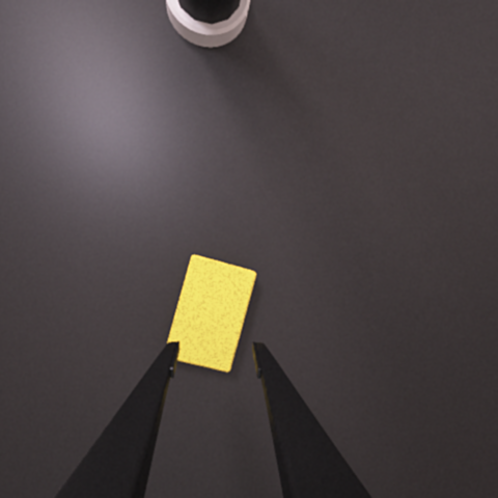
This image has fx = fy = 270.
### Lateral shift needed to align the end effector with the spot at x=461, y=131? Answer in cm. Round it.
Roughly 30 centimetres to the right for the spot at x=461, y=131.

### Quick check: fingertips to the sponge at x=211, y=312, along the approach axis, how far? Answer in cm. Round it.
Approximately 9 centimetres.

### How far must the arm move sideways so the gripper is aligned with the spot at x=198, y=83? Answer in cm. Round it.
Something like 2 centimetres to the left.

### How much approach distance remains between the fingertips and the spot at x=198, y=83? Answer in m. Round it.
0.18 metres or so.

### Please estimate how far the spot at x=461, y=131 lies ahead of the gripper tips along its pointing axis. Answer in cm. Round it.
20 centimetres more.

